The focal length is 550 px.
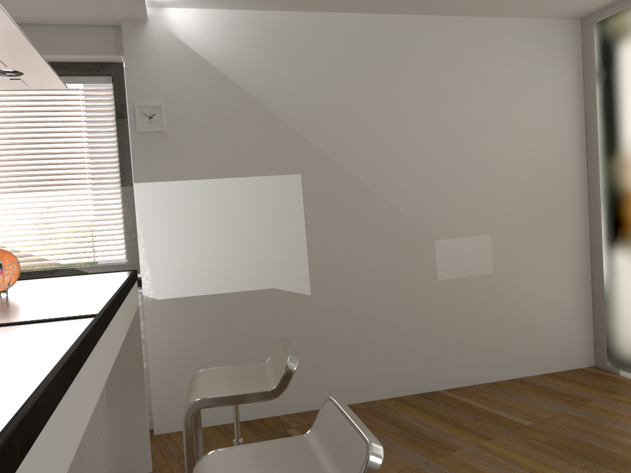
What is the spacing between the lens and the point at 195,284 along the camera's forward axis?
3.60 metres

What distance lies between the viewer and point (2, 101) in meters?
3.55

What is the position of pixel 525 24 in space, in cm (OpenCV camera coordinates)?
(159, -161, 415)

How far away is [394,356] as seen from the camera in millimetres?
3967

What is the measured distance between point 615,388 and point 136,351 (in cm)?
325

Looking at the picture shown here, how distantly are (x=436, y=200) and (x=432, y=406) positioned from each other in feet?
4.79

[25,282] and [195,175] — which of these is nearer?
[25,282]

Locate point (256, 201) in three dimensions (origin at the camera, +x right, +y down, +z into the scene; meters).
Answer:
(-0.40, -0.23, 3.68)

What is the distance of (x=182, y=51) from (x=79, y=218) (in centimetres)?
132

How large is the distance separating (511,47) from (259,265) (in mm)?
2504

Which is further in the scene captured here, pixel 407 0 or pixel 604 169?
pixel 604 169

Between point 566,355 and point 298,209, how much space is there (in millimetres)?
2460

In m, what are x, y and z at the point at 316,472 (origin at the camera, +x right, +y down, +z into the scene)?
(0.00, 0.59, 1.37)

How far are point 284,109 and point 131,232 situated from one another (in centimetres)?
135

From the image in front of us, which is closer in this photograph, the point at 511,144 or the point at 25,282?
the point at 25,282

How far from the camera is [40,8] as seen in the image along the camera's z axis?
10.4 ft

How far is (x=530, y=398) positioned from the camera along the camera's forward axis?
379cm

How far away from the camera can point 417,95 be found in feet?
13.0

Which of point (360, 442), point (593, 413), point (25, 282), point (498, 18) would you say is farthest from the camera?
point (498, 18)

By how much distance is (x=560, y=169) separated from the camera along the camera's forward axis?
14.0ft

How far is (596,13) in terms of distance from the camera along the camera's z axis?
13.5 ft

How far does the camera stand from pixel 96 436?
8.42ft

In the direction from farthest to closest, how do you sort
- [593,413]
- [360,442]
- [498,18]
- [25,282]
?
1. [498,18]
2. [593,413]
3. [25,282]
4. [360,442]
